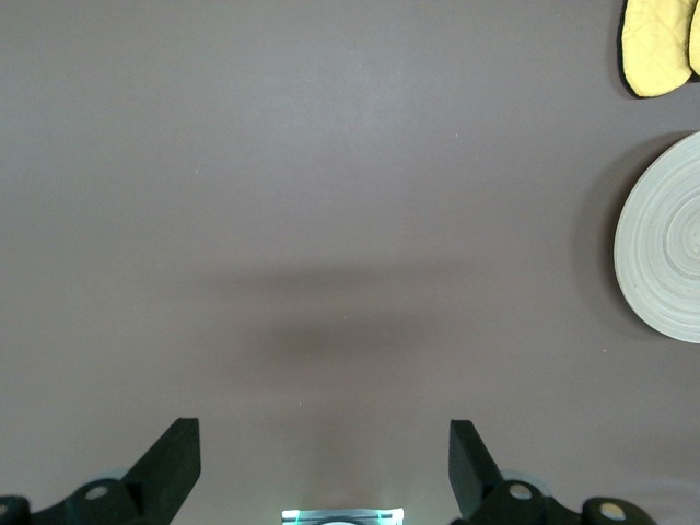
I'm trying to figure out if point (518,103) or point (298,415) is closer to the camera. Which?
[A] point (518,103) [B] point (298,415)
=> [A] point (518,103)
Between point (657,213) and point (67,55), what's the distance?
[A] 79.0 centimetres [B] 50.0 centimetres
=> [A] 79.0 centimetres
Estimate how far from the lens point (657,213) is.
[A] 32.4 centimetres [B] 56.4 centimetres
=> [B] 56.4 centimetres
depth from camera for point (336,141)
[A] 119.8 centimetres [B] 54.9 centimetres
=> [B] 54.9 centimetres
Distance of point (518,103) relative to point (336,141)?
[A] 24.1 centimetres [B] 16.8 centimetres
=> [A] 24.1 centimetres
